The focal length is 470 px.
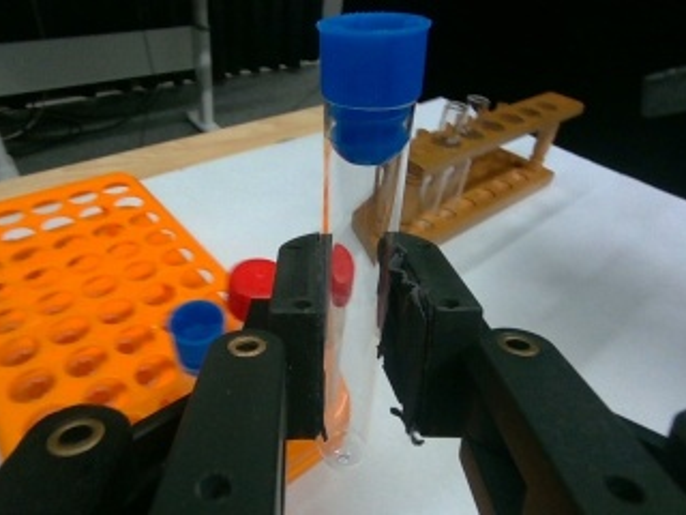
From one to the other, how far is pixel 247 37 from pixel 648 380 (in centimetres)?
239.2

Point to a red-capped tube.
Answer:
(254, 284)

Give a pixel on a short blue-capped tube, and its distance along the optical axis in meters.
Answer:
(198,329), 0.131 meters

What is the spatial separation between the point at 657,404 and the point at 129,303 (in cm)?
30.8

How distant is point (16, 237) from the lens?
28.1 cm

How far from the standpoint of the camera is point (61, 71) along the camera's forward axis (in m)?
1.440

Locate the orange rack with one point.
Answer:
[58,290]

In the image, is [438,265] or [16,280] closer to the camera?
[438,265]

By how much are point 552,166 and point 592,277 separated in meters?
0.198

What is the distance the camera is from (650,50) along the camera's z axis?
851 mm

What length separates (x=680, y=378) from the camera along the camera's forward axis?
30.9 cm

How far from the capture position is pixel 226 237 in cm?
35.8

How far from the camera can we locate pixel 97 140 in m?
1.715

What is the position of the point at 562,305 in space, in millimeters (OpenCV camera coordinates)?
(159, 35, 349)

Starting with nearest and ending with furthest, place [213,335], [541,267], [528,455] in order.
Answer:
[528,455] → [213,335] → [541,267]

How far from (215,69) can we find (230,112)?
1.199ft

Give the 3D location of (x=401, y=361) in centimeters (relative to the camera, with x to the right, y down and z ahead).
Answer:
(1.1, 1.9, 8.7)

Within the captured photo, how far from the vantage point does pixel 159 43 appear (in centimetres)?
159.8

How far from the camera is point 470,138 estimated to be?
0.350 m

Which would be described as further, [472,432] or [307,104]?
[307,104]

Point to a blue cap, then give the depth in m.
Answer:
(371, 131), 0.060 m
